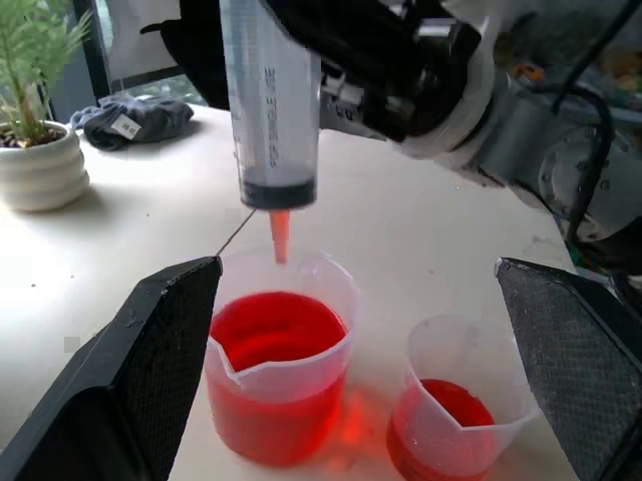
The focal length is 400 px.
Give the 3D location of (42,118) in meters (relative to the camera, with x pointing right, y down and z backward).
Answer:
(-0.303, -0.137, -0.431)

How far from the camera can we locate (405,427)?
0.230 meters

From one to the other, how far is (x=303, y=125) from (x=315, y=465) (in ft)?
0.684

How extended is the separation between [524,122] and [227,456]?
263 mm

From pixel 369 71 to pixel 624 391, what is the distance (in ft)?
0.447

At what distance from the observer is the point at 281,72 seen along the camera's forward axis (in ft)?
0.515

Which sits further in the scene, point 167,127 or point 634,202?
point 167,127

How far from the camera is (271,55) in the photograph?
0.153 m

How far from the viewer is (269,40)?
150 mm

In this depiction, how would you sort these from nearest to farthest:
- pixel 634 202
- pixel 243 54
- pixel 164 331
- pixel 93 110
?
pixel 164 331, pixel 243 54, pixel 634 202, pixel 93 110

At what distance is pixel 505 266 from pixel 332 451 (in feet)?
0.707

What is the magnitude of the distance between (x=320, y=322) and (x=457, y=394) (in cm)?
10.2

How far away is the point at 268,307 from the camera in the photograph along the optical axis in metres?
0.267

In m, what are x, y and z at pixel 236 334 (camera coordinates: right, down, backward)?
(-0.054, 0.059, -0.258)

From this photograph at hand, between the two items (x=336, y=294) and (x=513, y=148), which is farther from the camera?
(x=336, y=294)

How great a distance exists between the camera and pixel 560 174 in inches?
8.41

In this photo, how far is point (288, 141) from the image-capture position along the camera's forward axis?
17.4cm

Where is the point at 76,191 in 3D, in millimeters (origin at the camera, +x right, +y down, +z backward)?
(-280, -60, -456)

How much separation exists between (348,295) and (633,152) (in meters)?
0.175

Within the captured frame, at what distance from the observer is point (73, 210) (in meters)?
0.450

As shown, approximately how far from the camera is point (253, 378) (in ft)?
0.627

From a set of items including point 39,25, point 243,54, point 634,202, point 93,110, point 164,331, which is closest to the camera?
point 164,331

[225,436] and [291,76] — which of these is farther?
[225,436]
